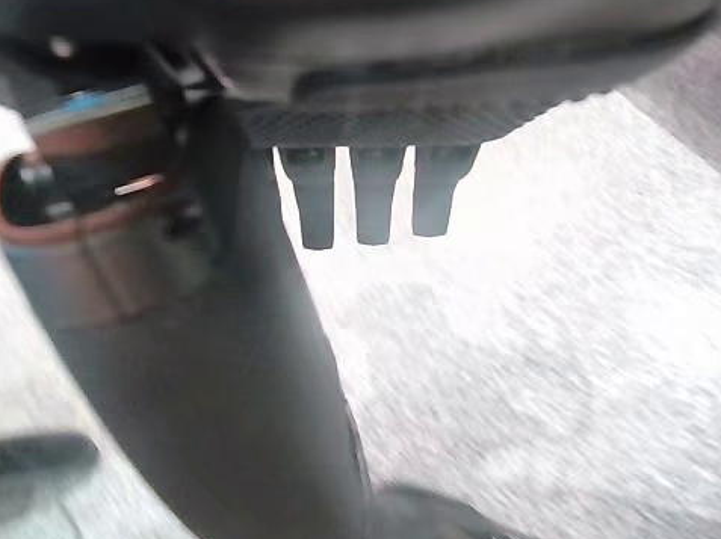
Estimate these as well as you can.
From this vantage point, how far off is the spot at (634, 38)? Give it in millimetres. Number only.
50

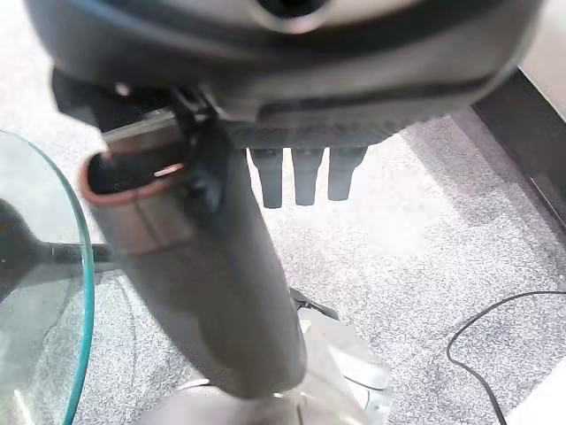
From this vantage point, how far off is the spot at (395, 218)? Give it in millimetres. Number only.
573

